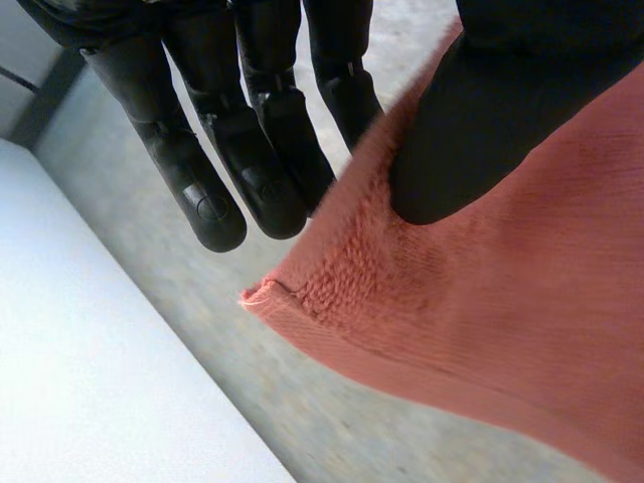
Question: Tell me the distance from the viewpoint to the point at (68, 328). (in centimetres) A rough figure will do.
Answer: 59 centimetres

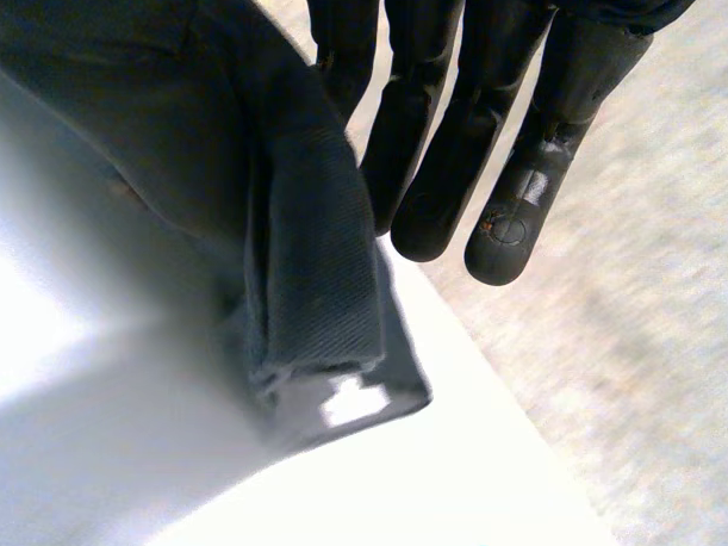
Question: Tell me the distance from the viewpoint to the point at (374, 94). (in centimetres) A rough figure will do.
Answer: 64 centimetres

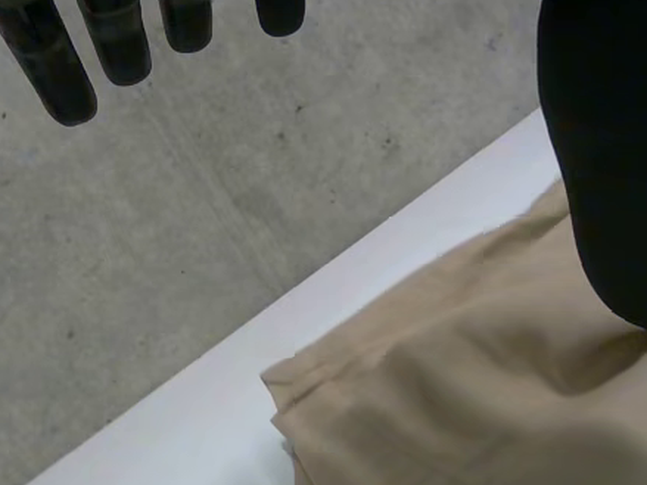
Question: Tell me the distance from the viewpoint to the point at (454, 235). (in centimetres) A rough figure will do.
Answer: 50 centimetres

